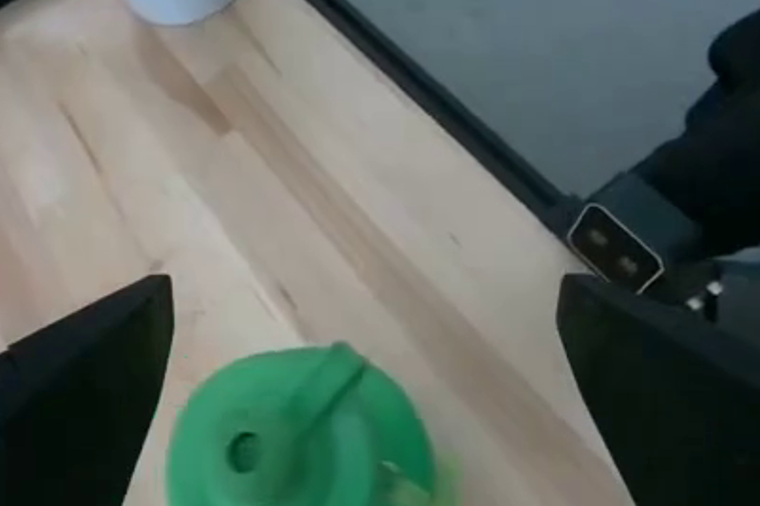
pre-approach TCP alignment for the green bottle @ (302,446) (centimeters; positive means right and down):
-1, +3
